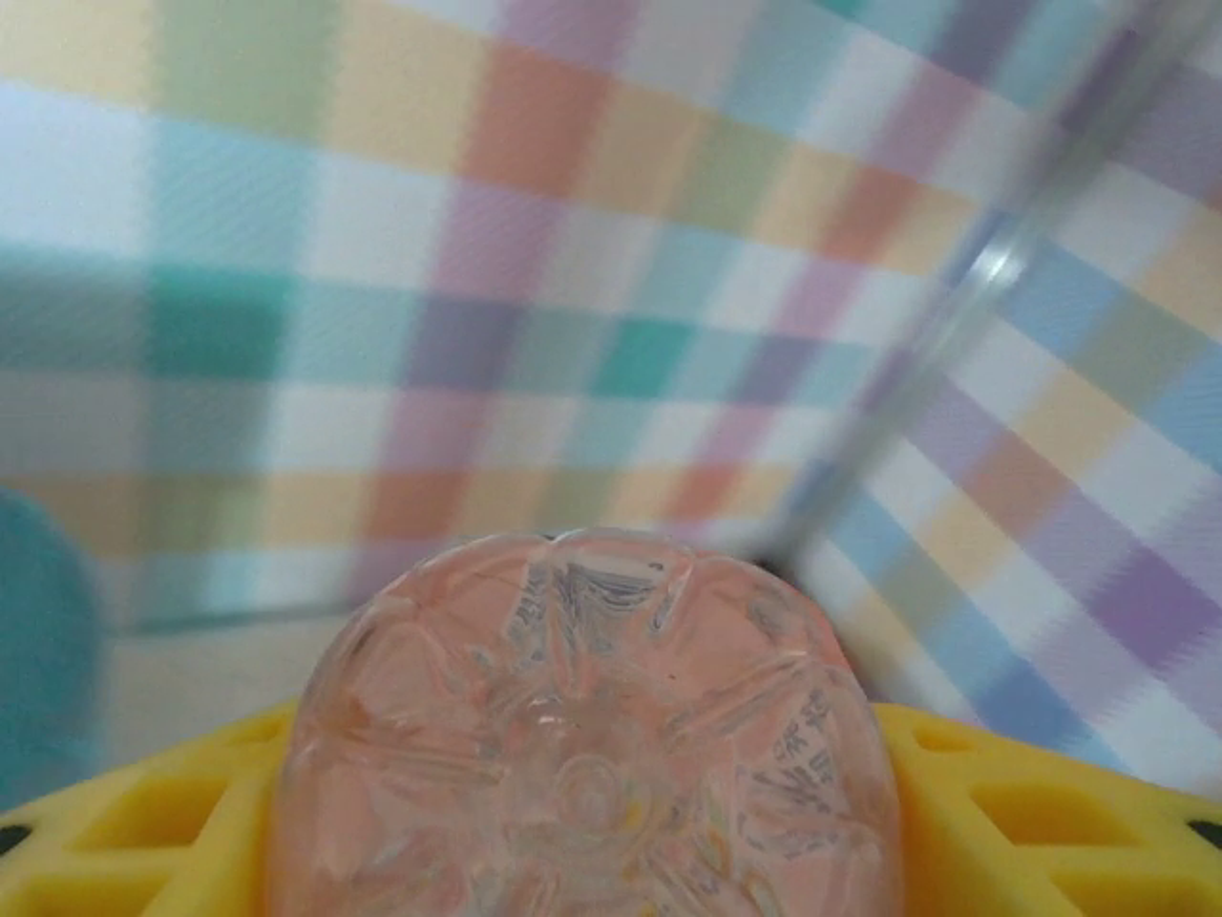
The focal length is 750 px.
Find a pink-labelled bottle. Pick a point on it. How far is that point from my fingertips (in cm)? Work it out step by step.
Where the fingertips would meet: pixel (606, 744), depth ~ 9.3 cm
Pink-labelled bottle: pixel (600, 721), depth ~ 7.0 cm
Ahead = object depth - fingertip depth = 7.0 - 9.3 = -2.3 cm
Right of the fingertips ~ -0.1 cm
Down from the fingertips ~ -1.1 cm
Distance = sqrt(ahead**2 + right**2 + down**2) = sqrt((-2.3)**2 + (-0.1)**2 + (-1.1)**2) = 2.6 cm
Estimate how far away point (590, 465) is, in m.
0.76
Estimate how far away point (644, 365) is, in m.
0.70
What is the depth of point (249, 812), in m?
0.07
